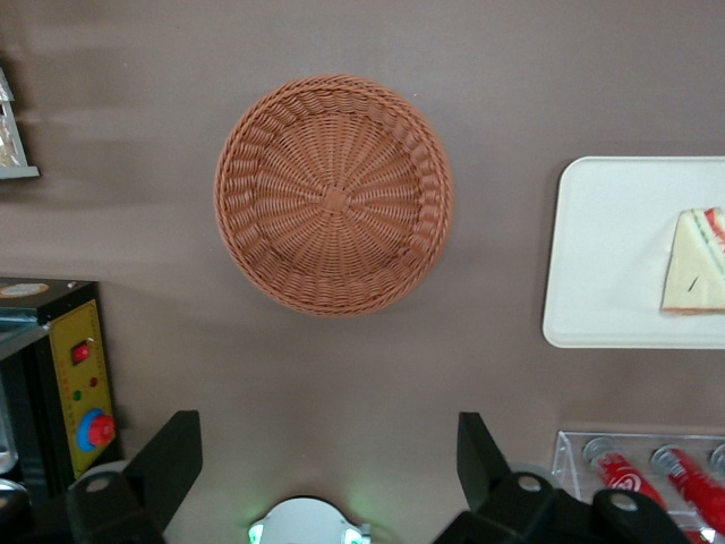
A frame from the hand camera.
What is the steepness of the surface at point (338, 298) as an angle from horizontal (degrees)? 51
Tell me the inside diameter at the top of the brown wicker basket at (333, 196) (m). 0.273
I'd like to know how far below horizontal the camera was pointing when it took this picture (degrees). 74
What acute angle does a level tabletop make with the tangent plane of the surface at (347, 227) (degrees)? 2
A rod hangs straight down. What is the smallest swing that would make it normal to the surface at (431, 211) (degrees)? 62
